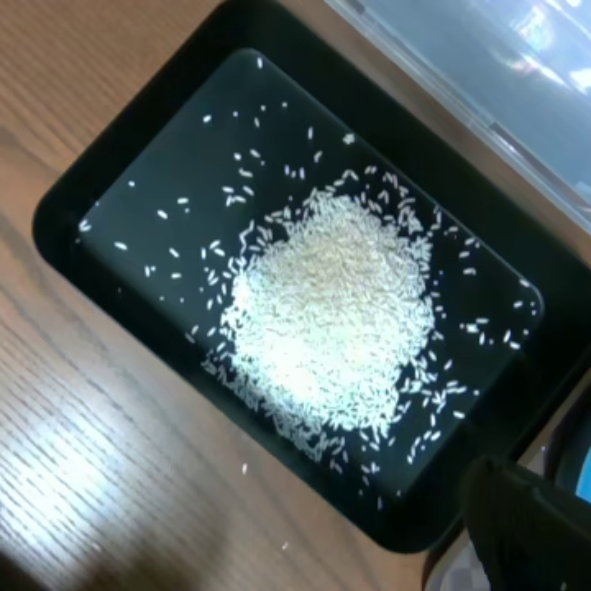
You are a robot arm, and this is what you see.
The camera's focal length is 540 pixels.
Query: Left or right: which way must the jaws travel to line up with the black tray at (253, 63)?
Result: I'd say right.
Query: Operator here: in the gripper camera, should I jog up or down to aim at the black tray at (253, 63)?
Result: Up, toward the black tray at (253, 63).
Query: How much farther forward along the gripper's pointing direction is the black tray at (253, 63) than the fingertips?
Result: Estimated 281 mm.
